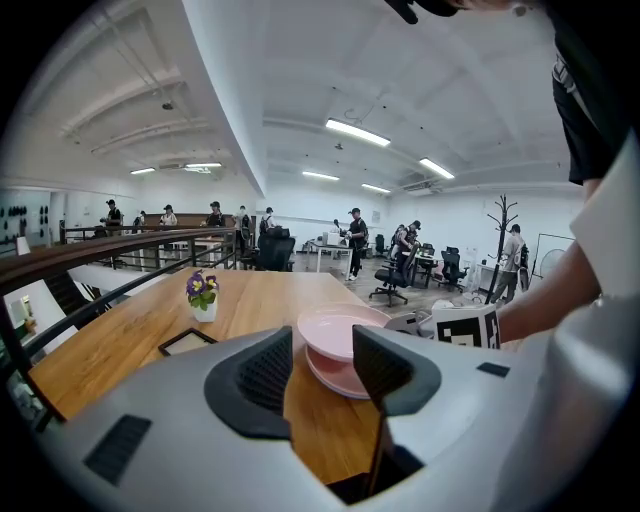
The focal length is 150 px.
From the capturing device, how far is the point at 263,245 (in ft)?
6.570

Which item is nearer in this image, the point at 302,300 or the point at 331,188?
the point at 302,300

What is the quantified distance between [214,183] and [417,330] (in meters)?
6.231

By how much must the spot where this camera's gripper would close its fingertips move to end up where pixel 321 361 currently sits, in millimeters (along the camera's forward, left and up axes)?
(173, 5, -174)

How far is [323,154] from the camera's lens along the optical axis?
13.079 feet

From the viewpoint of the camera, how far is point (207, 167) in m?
3.769

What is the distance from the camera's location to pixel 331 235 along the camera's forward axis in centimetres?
308.5

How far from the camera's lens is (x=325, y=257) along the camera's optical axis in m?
5.136

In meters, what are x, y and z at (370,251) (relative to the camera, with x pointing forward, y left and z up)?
(6.224, -2.139, 0.157)

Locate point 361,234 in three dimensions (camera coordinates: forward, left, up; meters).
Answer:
(3.087, -0.867, 0.436)

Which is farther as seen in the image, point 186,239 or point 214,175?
point 214,175

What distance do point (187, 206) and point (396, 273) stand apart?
252.61 inches

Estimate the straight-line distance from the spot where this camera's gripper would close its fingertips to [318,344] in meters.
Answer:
0.217

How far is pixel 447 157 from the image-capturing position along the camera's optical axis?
290.2 cm

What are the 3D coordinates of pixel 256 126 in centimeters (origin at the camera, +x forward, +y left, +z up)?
(216.4, 117.8, 238.8)

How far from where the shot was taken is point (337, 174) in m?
5.332

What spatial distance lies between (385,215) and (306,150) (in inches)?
169.17

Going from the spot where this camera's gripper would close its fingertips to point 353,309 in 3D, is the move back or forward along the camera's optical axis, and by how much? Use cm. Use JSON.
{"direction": "forward", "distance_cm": 29.7}

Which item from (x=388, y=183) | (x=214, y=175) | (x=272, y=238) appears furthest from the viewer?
(x=388, y=183)

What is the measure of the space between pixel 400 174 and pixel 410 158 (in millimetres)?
1266

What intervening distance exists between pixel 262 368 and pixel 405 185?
20.850 ft

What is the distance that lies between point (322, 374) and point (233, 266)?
8.082 ft

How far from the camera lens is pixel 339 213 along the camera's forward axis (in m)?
5.750

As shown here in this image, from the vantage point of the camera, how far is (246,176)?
2.807 metres

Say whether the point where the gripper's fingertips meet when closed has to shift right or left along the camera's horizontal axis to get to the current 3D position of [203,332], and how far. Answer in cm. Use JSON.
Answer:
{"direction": "left", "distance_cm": 32.2}

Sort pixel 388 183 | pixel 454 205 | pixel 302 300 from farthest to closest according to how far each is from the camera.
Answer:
pixel 388 183 > pixel 454 205 > pixel 302 300

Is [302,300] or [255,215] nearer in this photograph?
[302,300]
